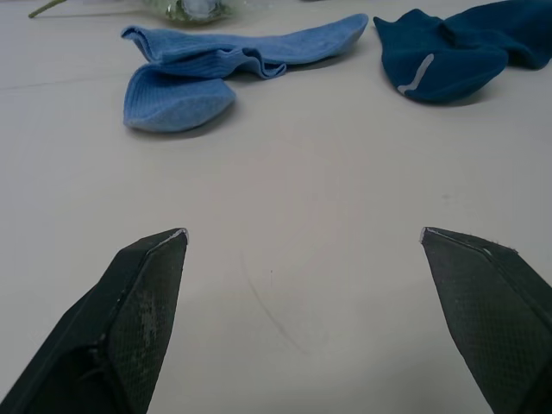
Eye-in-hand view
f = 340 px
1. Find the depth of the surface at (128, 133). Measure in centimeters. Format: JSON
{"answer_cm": 24}
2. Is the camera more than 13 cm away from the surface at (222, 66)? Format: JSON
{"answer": true}
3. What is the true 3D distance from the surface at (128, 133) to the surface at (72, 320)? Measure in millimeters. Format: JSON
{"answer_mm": 200}
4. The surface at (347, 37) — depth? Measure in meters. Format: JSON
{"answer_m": 0.31}
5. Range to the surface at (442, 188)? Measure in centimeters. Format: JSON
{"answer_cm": 18}
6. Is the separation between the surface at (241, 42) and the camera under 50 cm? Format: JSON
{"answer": true}
